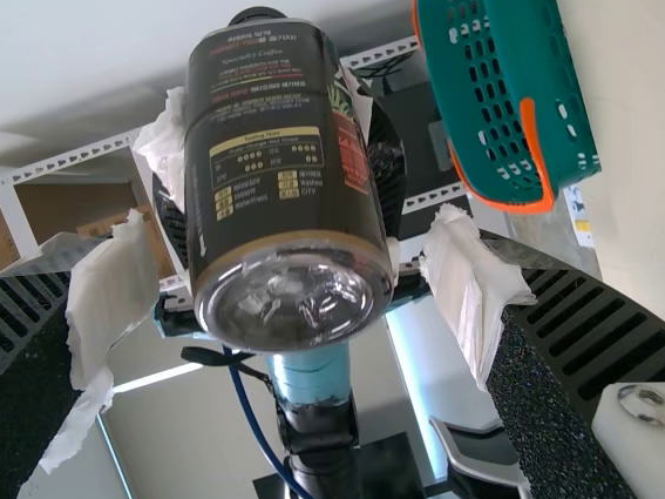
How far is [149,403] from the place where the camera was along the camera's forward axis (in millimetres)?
2533

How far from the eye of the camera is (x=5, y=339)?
78 millimetres

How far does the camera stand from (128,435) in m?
2.55

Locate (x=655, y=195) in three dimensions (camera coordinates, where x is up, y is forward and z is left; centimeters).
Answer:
(5.1, 43.4, -30.3)

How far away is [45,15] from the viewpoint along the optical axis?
2.228ft

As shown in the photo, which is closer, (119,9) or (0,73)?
(119,9)

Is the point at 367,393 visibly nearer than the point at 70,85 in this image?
No

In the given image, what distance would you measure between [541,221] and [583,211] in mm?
922

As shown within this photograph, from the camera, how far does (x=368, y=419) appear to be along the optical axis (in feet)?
8.50

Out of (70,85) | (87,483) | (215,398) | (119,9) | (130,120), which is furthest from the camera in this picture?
(215,398)

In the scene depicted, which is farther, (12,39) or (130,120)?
(130,120)

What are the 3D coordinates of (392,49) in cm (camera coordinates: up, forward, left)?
(45.8, 105.0, -13.7)

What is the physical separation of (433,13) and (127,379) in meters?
2.47

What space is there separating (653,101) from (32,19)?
0.82 m

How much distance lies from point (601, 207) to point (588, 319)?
1.999ft

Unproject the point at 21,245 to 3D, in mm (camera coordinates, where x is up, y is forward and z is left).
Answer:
(9, 1102, 764)

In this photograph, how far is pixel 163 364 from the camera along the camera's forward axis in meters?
2.50

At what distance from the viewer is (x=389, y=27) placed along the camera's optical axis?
1.12 meters

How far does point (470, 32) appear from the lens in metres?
0.70

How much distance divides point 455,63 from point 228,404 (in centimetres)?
228.2

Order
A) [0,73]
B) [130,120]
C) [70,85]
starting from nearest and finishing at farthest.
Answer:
[0,73] → [70,85] → [130,120]

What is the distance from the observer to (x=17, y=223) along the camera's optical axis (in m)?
1.10

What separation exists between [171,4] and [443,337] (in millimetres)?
2207
